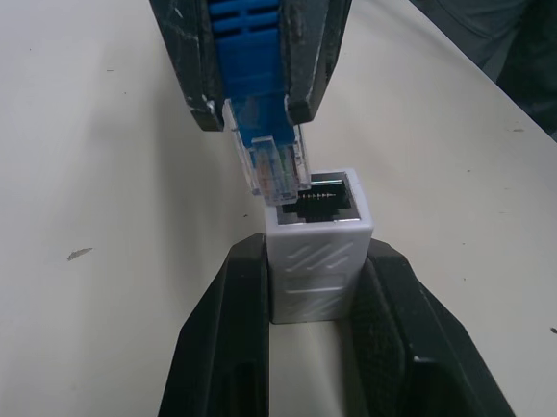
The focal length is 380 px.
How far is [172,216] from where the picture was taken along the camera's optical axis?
0.381 ft

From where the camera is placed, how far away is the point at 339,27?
66mm

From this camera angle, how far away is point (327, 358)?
0.086m

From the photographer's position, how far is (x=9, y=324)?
0.093 metres

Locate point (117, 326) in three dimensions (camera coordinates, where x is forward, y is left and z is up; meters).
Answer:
(0.092, 0.039, -0.029)

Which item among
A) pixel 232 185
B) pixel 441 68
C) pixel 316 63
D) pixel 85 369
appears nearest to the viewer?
pixel 316 63

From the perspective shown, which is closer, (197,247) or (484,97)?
(197,247)

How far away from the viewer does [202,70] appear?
0.211 feet

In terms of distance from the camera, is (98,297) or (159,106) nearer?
(98,297)

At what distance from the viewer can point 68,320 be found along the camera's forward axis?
0.093 metres

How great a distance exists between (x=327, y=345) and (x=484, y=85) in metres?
0.136

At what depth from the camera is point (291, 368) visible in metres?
0.085

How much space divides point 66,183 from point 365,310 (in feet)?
0.349

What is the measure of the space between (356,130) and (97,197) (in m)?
0.093

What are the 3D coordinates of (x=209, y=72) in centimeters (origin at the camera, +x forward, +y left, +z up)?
(6.5, 1.2, 2.3)

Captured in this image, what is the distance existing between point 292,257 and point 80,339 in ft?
0.184

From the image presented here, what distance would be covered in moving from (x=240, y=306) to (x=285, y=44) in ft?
0.147

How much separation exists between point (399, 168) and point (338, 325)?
6.1cm

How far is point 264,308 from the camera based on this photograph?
0.219 ft

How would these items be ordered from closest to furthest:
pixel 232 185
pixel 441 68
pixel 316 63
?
pixel 316 63, pixel 232 185, pixel 441 68

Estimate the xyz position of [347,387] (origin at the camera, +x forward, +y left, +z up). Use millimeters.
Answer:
(82, -15, -39)

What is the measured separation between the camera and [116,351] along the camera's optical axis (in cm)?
8.8

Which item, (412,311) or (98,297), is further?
(98,297)
